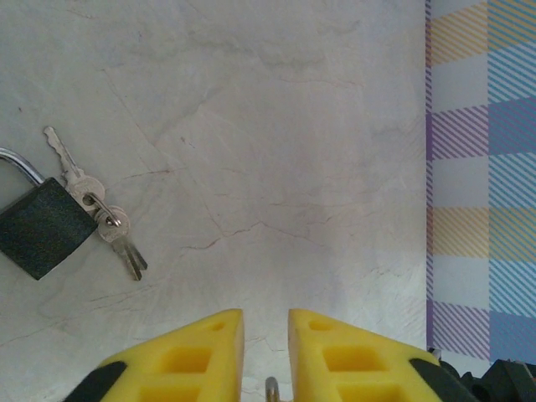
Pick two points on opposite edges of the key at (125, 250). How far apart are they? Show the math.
True size ≈ 3.8 cm
Edge pixels: (107, 213), (140, 279)
Size in pixels = √((140 - 107)² + (279 - 213)²) = 74 px
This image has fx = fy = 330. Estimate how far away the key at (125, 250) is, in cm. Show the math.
Distance from the camera = focal length × true size / size in pixels = 330 × 3.8 / 74 = 16.9 cm
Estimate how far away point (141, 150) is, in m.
0.172
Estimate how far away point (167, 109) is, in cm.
18.3
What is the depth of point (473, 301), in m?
0.570
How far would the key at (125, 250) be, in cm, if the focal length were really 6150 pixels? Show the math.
Distance from the camera = focal length × true size / size in pixels = 6150 × 3.8 / 74 = 315.8 cm
